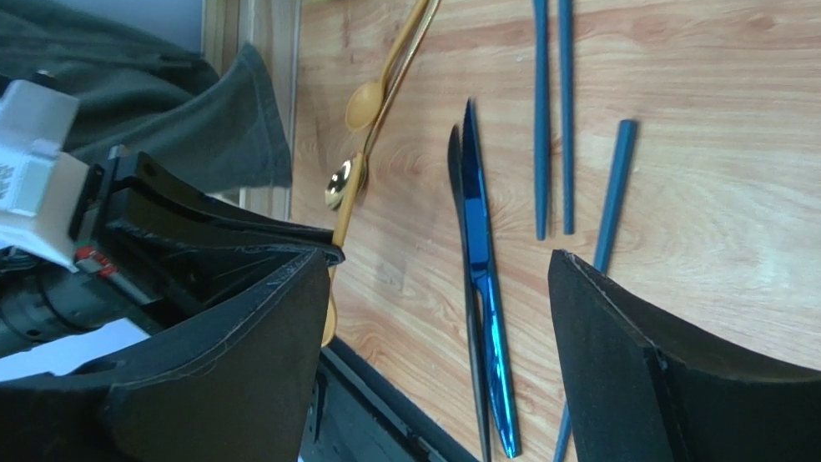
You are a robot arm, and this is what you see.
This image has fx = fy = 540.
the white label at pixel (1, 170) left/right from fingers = 6.6 inches to the left.
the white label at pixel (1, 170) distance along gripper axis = 2.2 inches.
